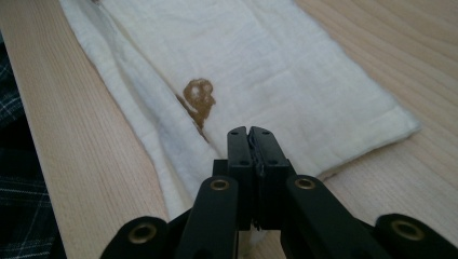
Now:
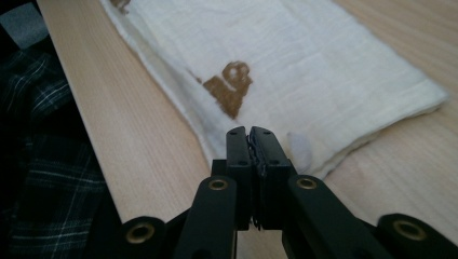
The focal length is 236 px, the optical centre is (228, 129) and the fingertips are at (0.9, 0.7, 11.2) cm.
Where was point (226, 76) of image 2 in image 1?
[187, 95]
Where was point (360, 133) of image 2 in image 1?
[324, 167]
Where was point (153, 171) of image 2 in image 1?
[106, 201]
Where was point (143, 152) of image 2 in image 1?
[96, 180]
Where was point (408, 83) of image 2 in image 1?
[377, 111]
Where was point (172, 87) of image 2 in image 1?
[132, 105]
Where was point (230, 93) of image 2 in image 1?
[192, 114]
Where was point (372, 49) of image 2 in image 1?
[343, 69]
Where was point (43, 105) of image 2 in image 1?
[1, 115]
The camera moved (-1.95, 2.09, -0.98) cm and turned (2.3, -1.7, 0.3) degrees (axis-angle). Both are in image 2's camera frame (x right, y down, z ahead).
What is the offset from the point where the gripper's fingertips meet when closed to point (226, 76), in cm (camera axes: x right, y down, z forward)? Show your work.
Same point in image 1: (187, 95)
Lens distortion: small
Corrected for the turn = (187, 95) rotated by (-2.3, 1.7, -0.3) degrees = (194, 105)
Shift in x = 194 − 226 = -32 px
Pixels from centre = 194 − 228 = -34 px
Depth = (focal length × move right − pixels from centre × move ahead) ÷ shift = (236 × (-1.95) − (-34) × (-0.98)) ÷ (-32) = (-460.2 − 33.32) ÷ (-32) = -493.52 ÷ (-32) = 15.4 cm
Right of the camera = (x − centre x) × depth ÷ focal length = (226 − 228) × 15.4 ÷ 236 = -0.1 cm
Down from the camera = (y − centre y) × depth ÷ focal length = (76 − 129) × 15.4 ÷ 236 = -3.5 cm
From the fingertips = (right, down, depth) − fingertips = (-0.1, -3.5, 15.4) − (0.9, 0.7, 11.2) = (-1.0, -4.2, 4.2) cm
Between the fingers? no
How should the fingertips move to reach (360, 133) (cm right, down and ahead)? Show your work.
Same point in image 1: (324, 167)
Lens distortion: small
Corrected for the turn = (324, 167) rotated by (-2.3, 1.7, -0.3) degrees = (333, 177)
Shift in y = 177 − 133 = 44 px
Pixels from centre = 177 − 129 = 48 px
Depth = (focal length × move down − pixels from centre × move ahead) ÷ shift = (236 × 2.09 − 48 × (-0.98)) ÷ 44 = (493.24 − (-47.04)) ÷ 44 = 540.28 ÷ 44 = 12.3 cm
Right of the camera = (x − centre x) × depth ÷ focal length = (360 − 228) × 12.3 ÷ 236 = 6.9 cm
Down from the camera = (y − centre y) × depth ÷ focal length = (133 − 129) × 12.3 ÷ 236 = 0.2 cm
From the fingertips = (right, down, depth) − fingertips = (6.9, 0.2, 12.3) − (0.9, 0.7, 11.2) = (6.0, -0.5, 1.1) cm
Between the fingers? no
